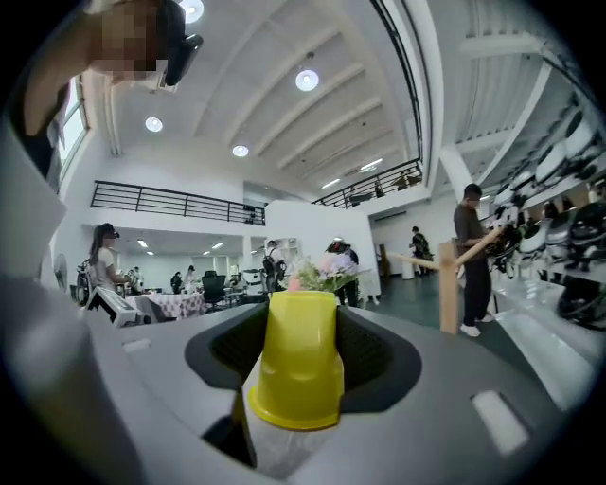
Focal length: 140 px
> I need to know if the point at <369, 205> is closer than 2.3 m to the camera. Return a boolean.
False
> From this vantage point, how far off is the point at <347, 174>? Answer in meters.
7.558 m.
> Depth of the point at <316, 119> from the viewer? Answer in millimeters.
4678 mm.
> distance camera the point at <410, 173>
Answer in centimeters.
393.7 cm.
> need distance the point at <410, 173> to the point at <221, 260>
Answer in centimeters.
1032.4 cm.
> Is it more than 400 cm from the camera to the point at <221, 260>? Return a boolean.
True
